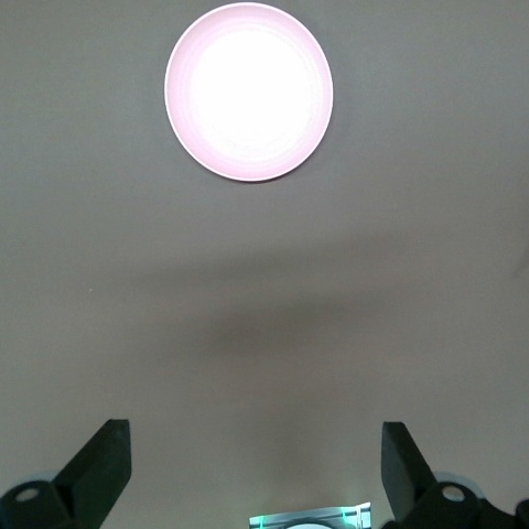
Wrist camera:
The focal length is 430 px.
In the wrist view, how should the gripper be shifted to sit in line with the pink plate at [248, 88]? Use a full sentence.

The in-plane displacement between the gripper axis and the pink plate amounts to 3.4 cm to the left and 24.8 cm up.

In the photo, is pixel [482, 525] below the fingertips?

Yes.

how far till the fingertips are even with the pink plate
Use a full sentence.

Along the tool axis, the pink plate sits beyond the tool tip by 37.1 cm.

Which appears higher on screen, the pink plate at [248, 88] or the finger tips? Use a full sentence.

The pink plate at [248, 88] is higher in the photo.

